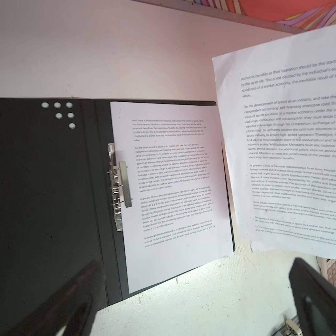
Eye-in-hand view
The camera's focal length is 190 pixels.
Is the target, the files @ 173,186, left or right of where the fingers are?
left
The metal clip @ 117,186, relative to the gripper: left side or right side?
left
How far forward, along the gripper's axis, is the metal clip @ 117,186 from the tips of the jaws? Give it in inches.
7.8
Would the files @ 173,186 remain out ahead of the end effector after it moves 7.2in forward? True or false?
True.
